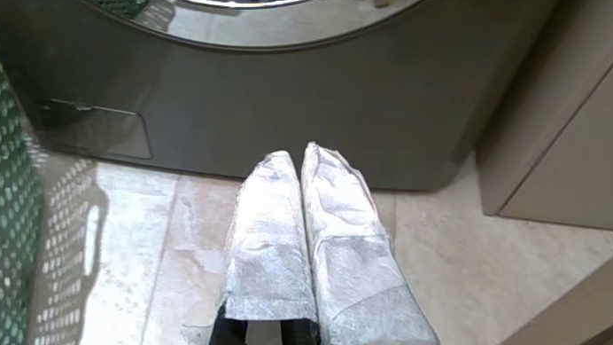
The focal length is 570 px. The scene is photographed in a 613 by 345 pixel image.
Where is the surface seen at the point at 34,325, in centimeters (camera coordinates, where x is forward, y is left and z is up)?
(73.4, 36.5, -20.4)

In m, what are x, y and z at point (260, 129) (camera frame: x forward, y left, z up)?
(0.764, 0.063, 0.057)

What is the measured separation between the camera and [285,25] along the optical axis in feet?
1.97

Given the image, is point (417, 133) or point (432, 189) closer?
point (417, 133)

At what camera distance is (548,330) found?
42.6 centimetres

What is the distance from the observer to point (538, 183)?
2.623ft

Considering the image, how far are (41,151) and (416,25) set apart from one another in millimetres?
608

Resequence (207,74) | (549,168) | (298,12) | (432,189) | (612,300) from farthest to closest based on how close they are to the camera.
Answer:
(432,189) → (549,168) → (207,74) → (298,12) → (612,300)

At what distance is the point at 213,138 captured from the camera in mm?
787

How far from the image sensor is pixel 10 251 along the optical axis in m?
0.65

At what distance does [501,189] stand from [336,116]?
27.7 centimetres

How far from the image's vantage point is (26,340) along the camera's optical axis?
0.71m

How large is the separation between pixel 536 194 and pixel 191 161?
1.595ft

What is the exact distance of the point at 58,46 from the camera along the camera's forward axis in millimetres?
672

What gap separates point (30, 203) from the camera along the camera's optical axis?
736 mm

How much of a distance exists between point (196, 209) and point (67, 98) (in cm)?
24.1

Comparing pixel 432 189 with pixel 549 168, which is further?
pixel 432 189

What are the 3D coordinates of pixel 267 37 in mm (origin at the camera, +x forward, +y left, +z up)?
(615, 43, 143)

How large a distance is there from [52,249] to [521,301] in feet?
2.18

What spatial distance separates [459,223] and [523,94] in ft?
0.71

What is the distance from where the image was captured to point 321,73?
669mm

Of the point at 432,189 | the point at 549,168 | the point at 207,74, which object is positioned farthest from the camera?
the point at 432,189

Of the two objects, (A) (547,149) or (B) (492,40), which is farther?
(A) (547,149)
